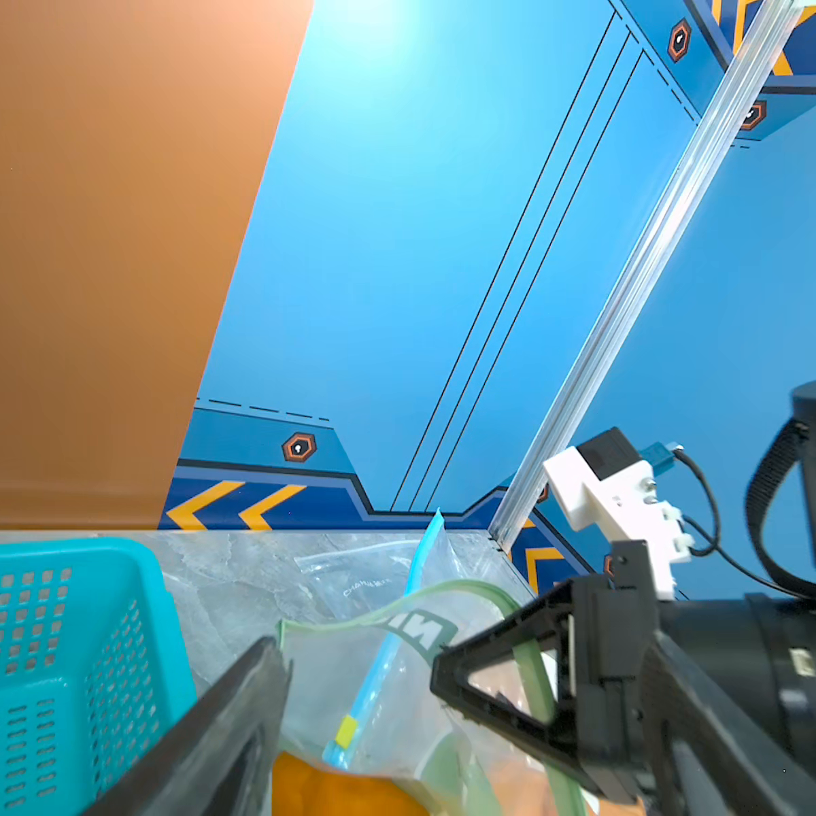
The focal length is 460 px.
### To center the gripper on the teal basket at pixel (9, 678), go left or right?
left

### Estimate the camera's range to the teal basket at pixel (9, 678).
13.4in

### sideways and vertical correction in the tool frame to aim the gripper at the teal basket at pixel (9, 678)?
left: 13.3in, then down: 9.4in

